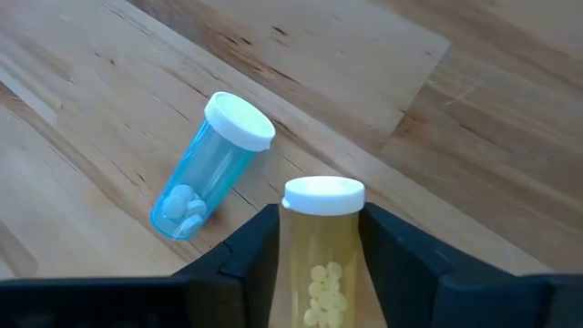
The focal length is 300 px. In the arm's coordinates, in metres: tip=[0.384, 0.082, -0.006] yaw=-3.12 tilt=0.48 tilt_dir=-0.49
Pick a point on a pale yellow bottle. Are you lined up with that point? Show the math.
Pale yellow bottle: pixel (322, 203)
Spot straight below the gripper: (326, 213)
Gap right in the picture ≈ 0.003 m
Gap up in the picture ≈ 0.008 m
Picture right, in the arm's axes = (cos(yaw), sin(yaw)) = (cos(-3.12), sin(-3.12)) = (-1.000, -0.022)
Picture up, in the arm's axes = (-sin(yaw), cos(yaw)) = (0.022, -1.000)
Move = gap right × picture right + gap up × picture up = 0.003 × (-1.000, -0.022) + 0.008 × (0.022, -1.000) = (-0.003, -0.008) m
Goal = tip + move = (0.384, 0.082) + (-0.003, -0.008) = (0.381, 0.074) m
Length of the move = √((-0.003)² + (-0.008)²) = 0.009 m
Lined up (within 0.02 m)? 0.009 < 0.02, so yes
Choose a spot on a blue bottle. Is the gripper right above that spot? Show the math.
Blue bottle: pixel (235, 133)
Spot straight below the gripper: (326, 213)
Gap right in the picture ≈ -0.028 m
Gap up in the picture ≈ 0.030 m
Picture right, in the arm's axes = (cos(yaw), sin(yaw)) = (cos(-3.12), sin(-3.12)) = (-1.000, -0.022)
Picture up, in the arm's axes = (-sin(yaw), cos(yaw)) = (0.022, -1.000)
Move = gap right × picture right + gap up × picture up = -0.028 × (-1.000, -0.022) + 0.030 × (0.022, -1.000) = (0.029, -0.029) m
Goal = tip + move = (0.384, 0.082) + (0.029, -0.029) = (0.413, 0.053) m
Length of the move = √(0.029² + (-0.029)²) = 0.041 m
Lined up (within 0.02 m)? 0.041 ≥ 0.02, so no
